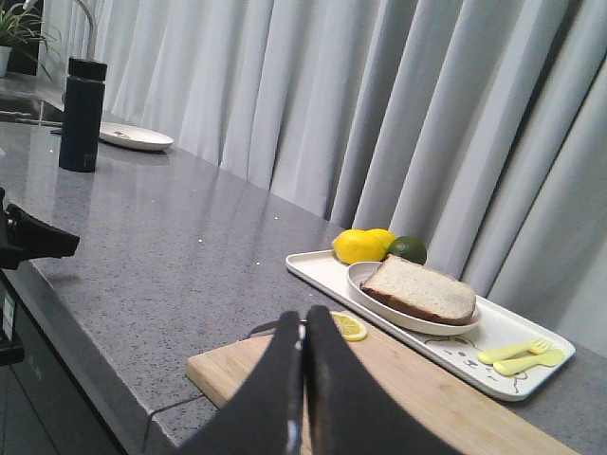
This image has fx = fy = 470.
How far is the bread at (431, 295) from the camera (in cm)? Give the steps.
True size ~ 13.6 cm
Edges: (373, 274), (473, 311)
Size in pixels = sqrt((473 - 373)**2 + (311 - 274)**2) = 107 px
Depth = focal length * true size / size in pixels = 470 * 13.6 / 107 = 59.7 cm
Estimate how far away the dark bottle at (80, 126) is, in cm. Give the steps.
True size ~ 21.7 cm
Edges: (76, 171), (88, 59)
Size in pixels = sqrt((88 - 76)**2 + (171 - 59)**2) = 113 px
Depth = focal length * true size / size in pixels = 470 * 21.7 / 113 = 90.3 cm
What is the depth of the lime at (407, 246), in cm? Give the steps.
True size ~ 6.0 cm
Edges: (392, 241), (426, 254)
Size in pixels = sqrt((426 - 392)**2 + (254 - 241)**2) = 36 px
Depth = focal length * true size / size in pixels = 470 * 6.0 / 36 = 78.3 cm
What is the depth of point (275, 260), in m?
0.742
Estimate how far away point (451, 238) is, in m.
0.857
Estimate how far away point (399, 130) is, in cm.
96.8
